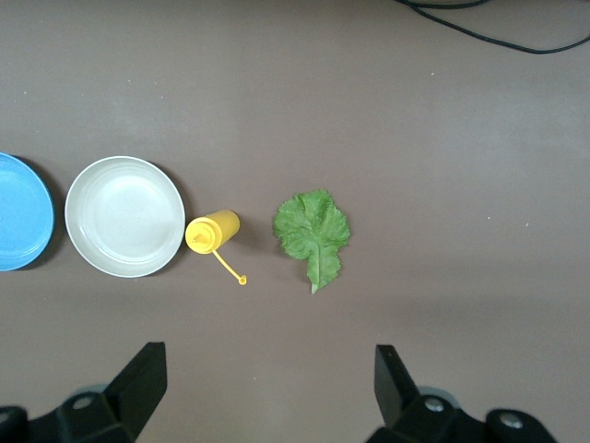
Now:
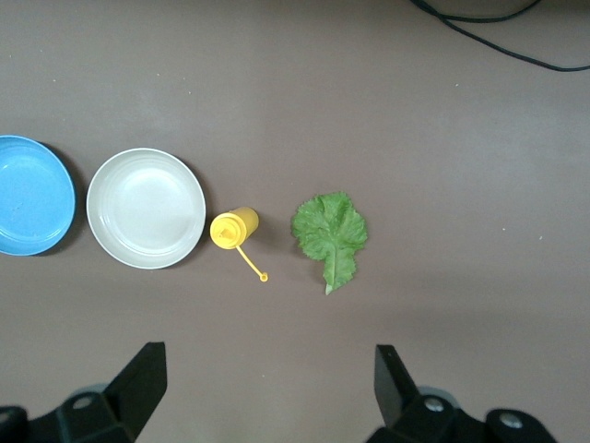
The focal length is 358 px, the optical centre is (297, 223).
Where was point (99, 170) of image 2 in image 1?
[75, 180]
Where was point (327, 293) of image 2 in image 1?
[313, 292]
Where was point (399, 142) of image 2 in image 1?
[377, 135]
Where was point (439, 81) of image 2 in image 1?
[414, 71]
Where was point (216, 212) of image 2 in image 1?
[195, 217]
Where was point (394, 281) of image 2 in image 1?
[380, 276]
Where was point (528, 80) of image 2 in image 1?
[505, 65]
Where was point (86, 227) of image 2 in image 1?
[66, 239]
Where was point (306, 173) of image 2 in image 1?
[284, 171]
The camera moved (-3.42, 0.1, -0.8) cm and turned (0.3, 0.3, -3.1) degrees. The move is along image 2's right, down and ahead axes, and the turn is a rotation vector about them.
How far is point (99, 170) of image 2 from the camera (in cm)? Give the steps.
In image 1: (75, 180)
Lens distortion: small
With the camera's turn undone = (75, 180) rotated by (-0.3, -0.3, 3.1) degrees = (75, 170)
Shift in x = 75 - 99 = -24 px
Pixels from centre = 75 - 297 = -222 px
Depth = (focal length × move right - pixels from centre × move ahead) / shift = (358 × (-3.42) - (-222) × (-0.8)) / (-24) = (-1224.36 - 177.6) / (-24) = -1401.96 / (-24) = 58.4 cm
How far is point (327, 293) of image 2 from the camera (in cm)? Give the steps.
In image 1: (313, 292)
Lens distortion: small
With the camera's turn undone = (313, 292) rotated by (-0.3, -0.3, 3.1) degrees = (307, 295)
Shift in x = 307 - 327 = -20 px
Pixels from centre = 307 - 297 = 10 px
Depth = (focal length × move right - pixels from centre × move ahead) / shift = (358 × (-3.42) - 10 × (-0.8)) / (-20) = (-1224.36 - (-8)) / (-20) = -1216.36 / (-20) = 60.8 cm
